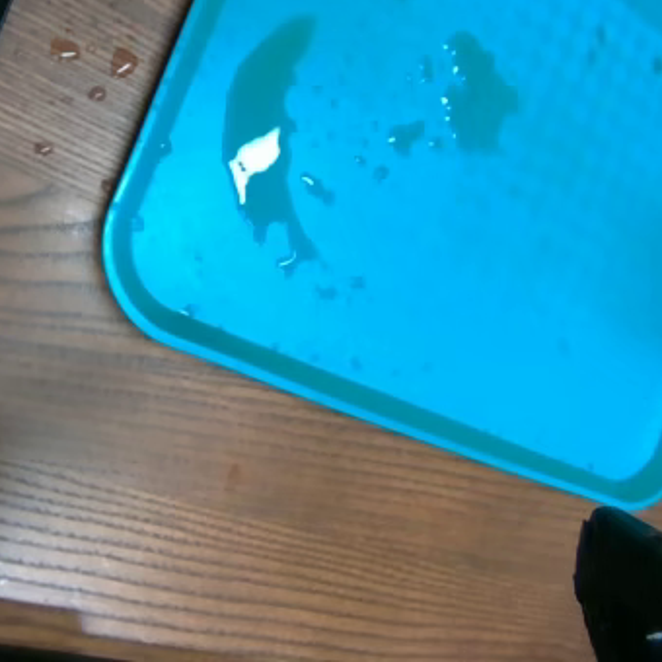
### Determine the left-right offset of the tray located at (444, 211) from the fingertips.
0.095 metres to the right

### How far does the hand need to go straight ahead to be even with the tray located at (444, 211)?
0.264 metres

